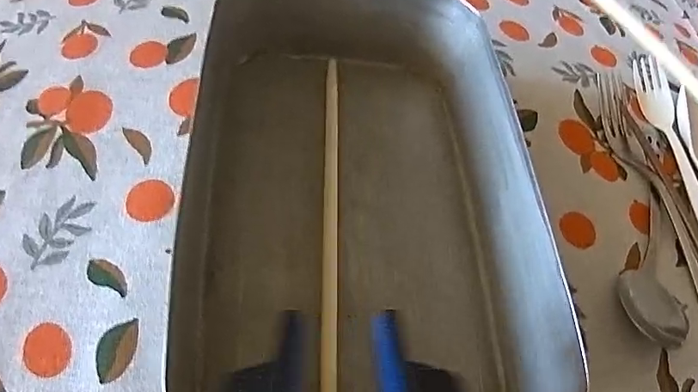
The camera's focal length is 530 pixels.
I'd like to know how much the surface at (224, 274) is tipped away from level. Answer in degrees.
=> 5
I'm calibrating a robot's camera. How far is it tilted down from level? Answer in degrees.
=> 55
